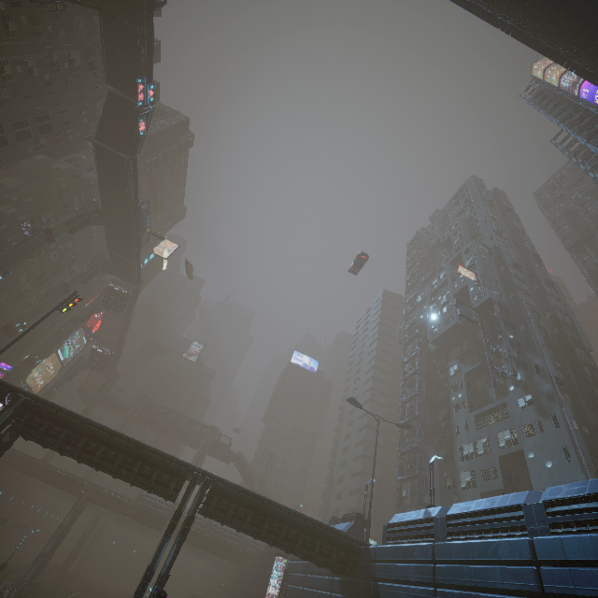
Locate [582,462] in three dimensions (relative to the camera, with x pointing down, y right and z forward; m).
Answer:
(13.51, 23.37, 24.64)

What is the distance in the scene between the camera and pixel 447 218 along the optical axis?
7250cm

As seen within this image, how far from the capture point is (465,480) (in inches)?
1330

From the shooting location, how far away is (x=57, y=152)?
42094 millimetres

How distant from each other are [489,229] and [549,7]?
35960 mm

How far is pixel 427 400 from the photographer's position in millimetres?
44469

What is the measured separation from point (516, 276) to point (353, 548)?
4085cm

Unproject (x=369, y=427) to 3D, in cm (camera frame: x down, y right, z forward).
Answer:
(2696, 1481, 6275)

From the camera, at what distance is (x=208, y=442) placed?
6400 centimetres

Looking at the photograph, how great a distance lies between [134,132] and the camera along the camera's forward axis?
35656 millimetres

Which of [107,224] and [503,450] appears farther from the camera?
[107,224]

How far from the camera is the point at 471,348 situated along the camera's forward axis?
4297cm

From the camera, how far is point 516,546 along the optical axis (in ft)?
41.6

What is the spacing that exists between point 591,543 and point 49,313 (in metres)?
38.4

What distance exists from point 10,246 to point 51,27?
26.8 meters

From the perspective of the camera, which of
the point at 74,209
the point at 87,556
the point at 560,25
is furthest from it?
the point at 87,556

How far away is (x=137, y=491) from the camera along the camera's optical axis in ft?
222

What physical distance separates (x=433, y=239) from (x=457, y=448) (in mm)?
48231

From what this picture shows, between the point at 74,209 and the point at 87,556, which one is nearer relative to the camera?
the point at 74,209

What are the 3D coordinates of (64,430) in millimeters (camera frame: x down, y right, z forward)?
(9097, -16284, 20719)

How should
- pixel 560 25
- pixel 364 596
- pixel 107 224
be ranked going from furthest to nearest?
1. pixel 107 224
2. pixel 560 25
3. pixel 364 596

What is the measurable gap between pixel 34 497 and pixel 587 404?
9097 centimetres

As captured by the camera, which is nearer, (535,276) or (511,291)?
(511,291)
